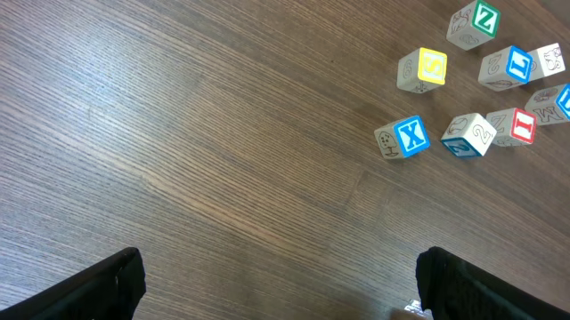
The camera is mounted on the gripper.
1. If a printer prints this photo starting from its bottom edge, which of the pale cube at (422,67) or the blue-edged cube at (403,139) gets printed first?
the blue-edged cube
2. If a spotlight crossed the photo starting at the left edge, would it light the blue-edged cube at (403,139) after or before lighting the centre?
after
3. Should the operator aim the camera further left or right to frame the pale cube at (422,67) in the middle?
right
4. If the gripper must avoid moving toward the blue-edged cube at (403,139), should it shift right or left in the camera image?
left
